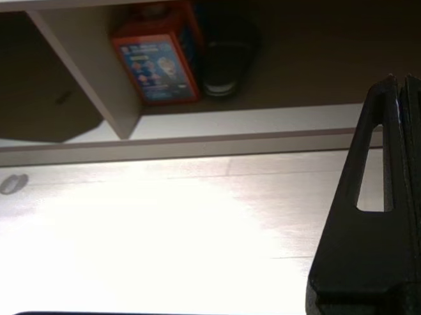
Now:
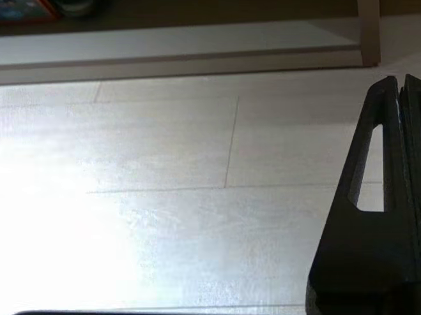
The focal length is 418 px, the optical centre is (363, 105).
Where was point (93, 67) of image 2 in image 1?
[230, 142]
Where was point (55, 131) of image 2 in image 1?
[190, 201]
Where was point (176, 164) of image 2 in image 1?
[313, 232]
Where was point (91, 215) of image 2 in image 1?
[235, 282]
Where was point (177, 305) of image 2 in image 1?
out of view
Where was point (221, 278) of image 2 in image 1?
out of view
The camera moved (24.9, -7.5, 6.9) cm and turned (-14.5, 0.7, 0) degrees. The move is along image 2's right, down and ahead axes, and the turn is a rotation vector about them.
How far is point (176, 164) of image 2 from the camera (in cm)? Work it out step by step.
Match in image 1: (313, 232)
Lens distortion: small
Corrected for the turn = (313, 232) rotated by (14.5, -0.7, 0) degrees = (310, 123)
Disparity in x = 310 - 176 = 134 px
Pixels from centre = 310 - 363 = -53 px
Depth = (focal length · move right - pixels from centre · move ahead) / disparity = (418 · 24.9 - (-53) · 6.9) / 134 = (10408.2 - (-365.7)) / 134 = 10773.9 / 134 = 80.4 cm
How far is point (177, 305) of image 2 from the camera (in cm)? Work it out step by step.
Match in image 1: out of view, so can't triangulate
Depth ≈ 67.0 cm
